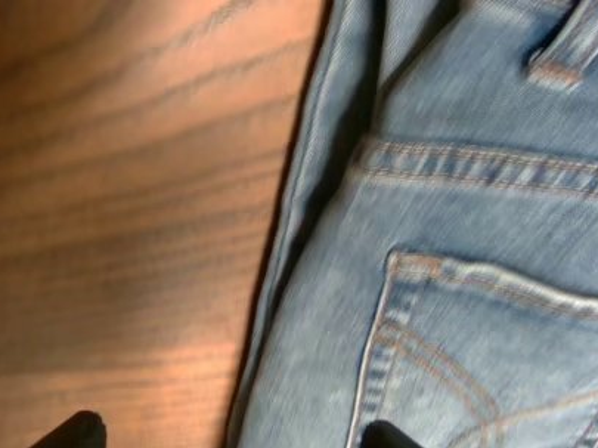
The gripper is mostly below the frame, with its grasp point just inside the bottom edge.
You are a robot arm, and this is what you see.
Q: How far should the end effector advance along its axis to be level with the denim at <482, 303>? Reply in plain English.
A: The forward distance from the fingertips along the approach axis to the denim at <482, 303> is 8.6cm.
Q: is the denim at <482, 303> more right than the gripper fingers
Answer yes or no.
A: Yes.
